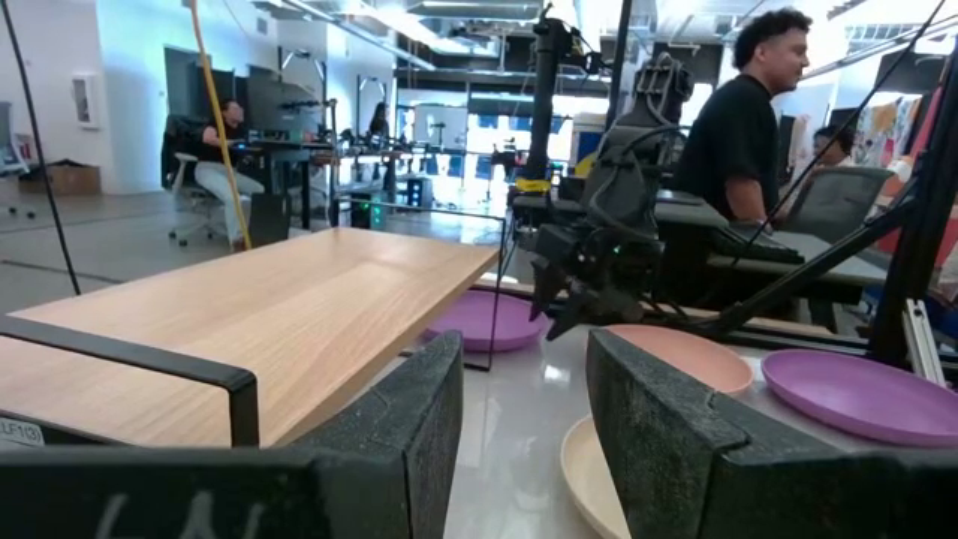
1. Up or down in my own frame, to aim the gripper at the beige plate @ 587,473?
down
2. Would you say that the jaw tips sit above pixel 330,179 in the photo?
no
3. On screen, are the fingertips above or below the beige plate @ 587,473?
above
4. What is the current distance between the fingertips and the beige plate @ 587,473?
~13.1 inches
